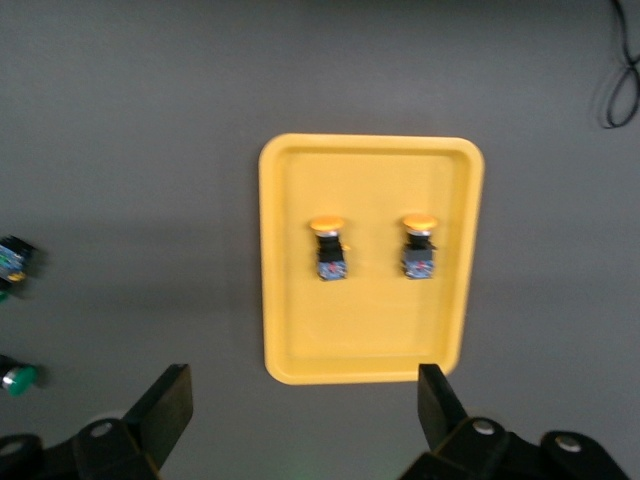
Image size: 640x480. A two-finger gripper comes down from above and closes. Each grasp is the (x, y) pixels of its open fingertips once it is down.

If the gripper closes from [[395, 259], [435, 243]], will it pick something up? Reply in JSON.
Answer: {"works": true}

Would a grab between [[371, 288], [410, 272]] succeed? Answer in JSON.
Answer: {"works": false, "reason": "finger_hits_object"}

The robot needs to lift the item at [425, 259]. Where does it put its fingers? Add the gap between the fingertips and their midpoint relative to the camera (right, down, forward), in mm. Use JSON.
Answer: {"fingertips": [[392, 246], [438, 245]], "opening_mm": 62, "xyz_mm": [122, 6, 510]}

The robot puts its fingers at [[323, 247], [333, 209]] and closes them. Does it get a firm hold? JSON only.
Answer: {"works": false, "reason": "finger_hits_object"}

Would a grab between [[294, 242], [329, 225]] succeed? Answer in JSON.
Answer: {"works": false, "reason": "finger_hits_object"}

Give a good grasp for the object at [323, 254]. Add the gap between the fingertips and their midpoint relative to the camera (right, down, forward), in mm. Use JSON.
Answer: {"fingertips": [[308, 247], [350, 244]], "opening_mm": 53, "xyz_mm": [9, 6, 499]}

